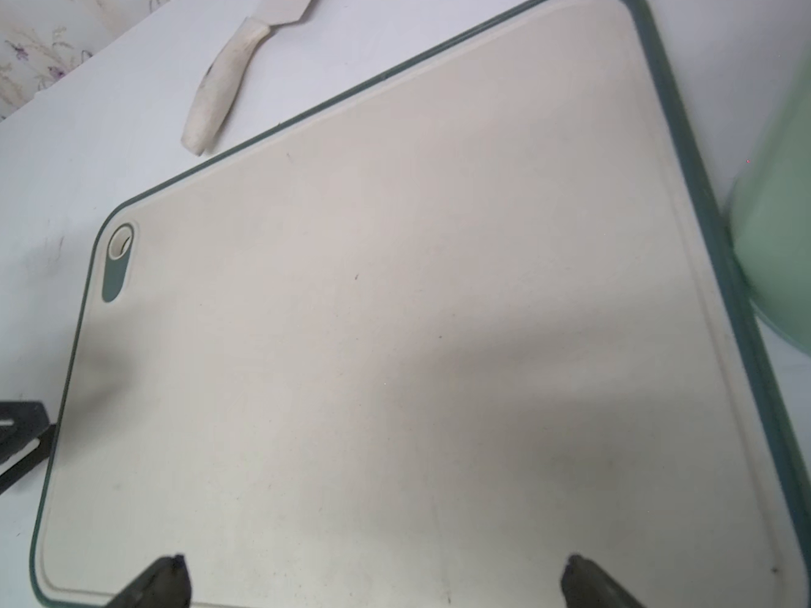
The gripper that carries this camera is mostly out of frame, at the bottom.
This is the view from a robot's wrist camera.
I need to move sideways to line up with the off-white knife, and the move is 12 centimeters to the left.
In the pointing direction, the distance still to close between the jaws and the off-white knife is 29 centimeters.
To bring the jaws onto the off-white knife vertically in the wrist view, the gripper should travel 10 centimeters up.
